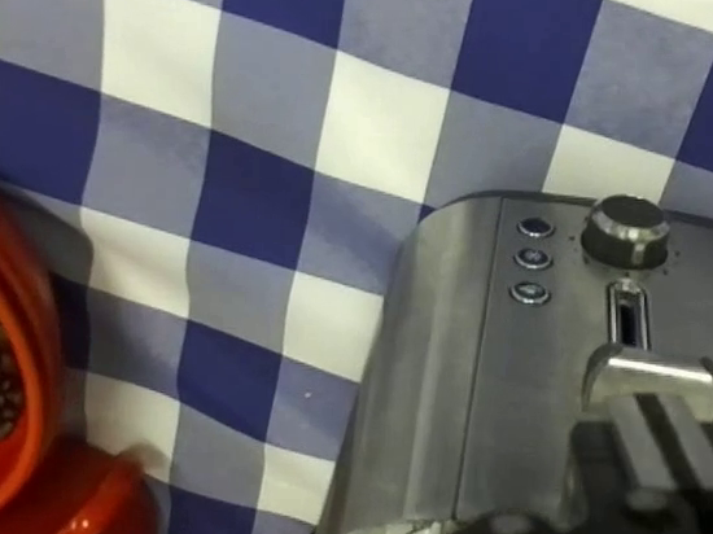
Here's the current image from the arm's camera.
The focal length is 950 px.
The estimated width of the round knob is 2.4 cm.
